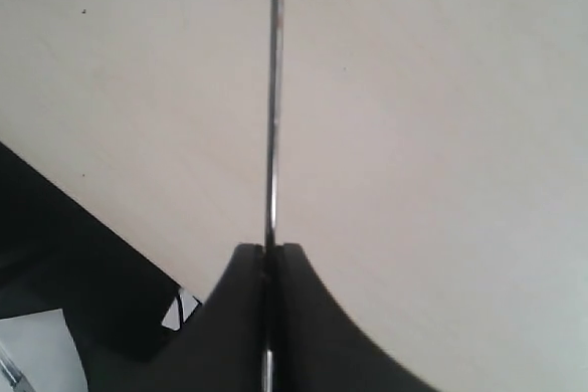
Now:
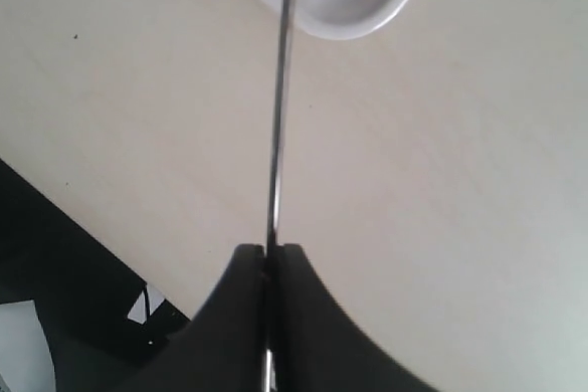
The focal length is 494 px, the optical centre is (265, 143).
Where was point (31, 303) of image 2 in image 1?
[60, 312]
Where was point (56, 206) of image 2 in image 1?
[74, 201]
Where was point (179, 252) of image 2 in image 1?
[207, 245]
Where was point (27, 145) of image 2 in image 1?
[40, 135]
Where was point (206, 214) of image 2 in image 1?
[234, 201]
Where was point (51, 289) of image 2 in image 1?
[80, 297]
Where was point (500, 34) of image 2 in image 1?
out of view
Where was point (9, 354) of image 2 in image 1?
[41, 367]
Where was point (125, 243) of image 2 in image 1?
[148, 238]
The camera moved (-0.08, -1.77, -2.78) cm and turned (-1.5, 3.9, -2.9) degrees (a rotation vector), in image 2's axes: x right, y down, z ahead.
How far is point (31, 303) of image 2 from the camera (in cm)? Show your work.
In image 1: (60, 312)
Lens distortion: small
Corrected for the turn = (60, 312) rotated by (1.5, -3.9, 2.9) degrees = (13, 291)
Disparity in x = 13 - 31 = -18 px
Pixels from centre = 13 - 265 = -252 px
Depth = (focal length * move right - pixels from centre * move ahead) / disparity = (494 * (-0.08) - (-252) * (-2.78)) / (-18) = (-39.52 - 700.56) / (-18) = -740.08 / (-18) = 41.1 cm
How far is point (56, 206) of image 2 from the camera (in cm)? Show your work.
In image 1: (74, 201)
Lens distortion: small
Corrected for the turn = (74, 201) rotated by (1.5, -3.9, 2.9) degrees = (32, 179)
Disparity in y = 179 - 206 = -27 px
Pixels from centre = 179 - 143 = 36 px
Depth = (focal length * move down - pixels from centre * move ahead) / disparity = (494 * (-1.77) - 36 * (-2.78)) / (-27) = (-874.38 - (-100.08)) / (-27) = -774.3 / (-27) = 28.7 cm
